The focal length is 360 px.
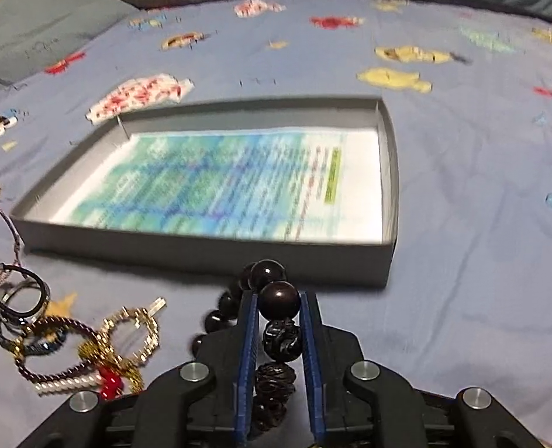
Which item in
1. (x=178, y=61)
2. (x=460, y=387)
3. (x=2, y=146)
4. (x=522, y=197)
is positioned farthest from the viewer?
(x=178, y=61)

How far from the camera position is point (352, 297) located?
7.56 inches

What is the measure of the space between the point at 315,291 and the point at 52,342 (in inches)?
6.92

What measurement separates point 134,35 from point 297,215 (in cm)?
81.9

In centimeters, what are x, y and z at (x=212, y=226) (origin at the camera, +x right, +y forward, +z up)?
(-4.5, 25.5, -0.2)

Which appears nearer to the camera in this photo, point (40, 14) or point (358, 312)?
point (358, 312)

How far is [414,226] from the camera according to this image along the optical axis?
0.23 metres

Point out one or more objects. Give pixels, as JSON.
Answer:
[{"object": "black bead bracelet", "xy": [278, 335]}]

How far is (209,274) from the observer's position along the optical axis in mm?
218

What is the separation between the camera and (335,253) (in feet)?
0.59

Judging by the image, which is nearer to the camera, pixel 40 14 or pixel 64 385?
pixel 64 385

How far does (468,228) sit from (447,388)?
4.62 inches

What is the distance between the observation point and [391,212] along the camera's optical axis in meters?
0.20

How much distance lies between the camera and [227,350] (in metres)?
0.08

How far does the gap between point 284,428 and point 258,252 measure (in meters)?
0.09

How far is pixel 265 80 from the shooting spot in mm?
462

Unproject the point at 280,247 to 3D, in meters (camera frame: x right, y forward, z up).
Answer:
(0.002, 0.186, -0.012)

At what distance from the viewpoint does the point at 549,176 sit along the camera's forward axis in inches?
9.79
